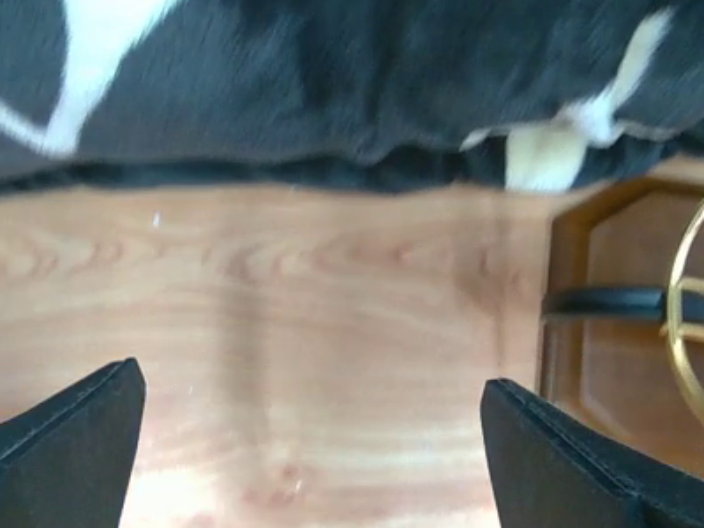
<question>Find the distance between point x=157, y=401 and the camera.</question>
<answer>29.7 centimetres</answer>
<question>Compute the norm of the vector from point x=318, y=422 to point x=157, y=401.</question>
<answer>7.2 centimetres</answer>
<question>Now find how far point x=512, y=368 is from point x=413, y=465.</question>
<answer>6.4 centimetres</answer>
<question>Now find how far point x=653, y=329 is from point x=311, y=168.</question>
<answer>16.9 centimetres</answer>
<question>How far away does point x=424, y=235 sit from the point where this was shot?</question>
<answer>32.5 centimetres</answer>
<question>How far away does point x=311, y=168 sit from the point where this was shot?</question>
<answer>29.4 centimetres</answer>
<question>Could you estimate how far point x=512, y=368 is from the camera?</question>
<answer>32.0 centimetres</answer>
